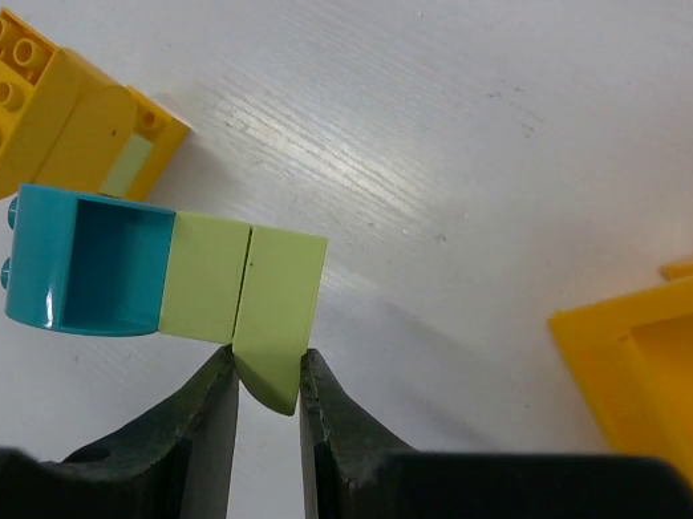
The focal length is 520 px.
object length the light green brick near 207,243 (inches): 1.2
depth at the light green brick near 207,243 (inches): 5.2
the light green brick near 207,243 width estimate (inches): 0.7
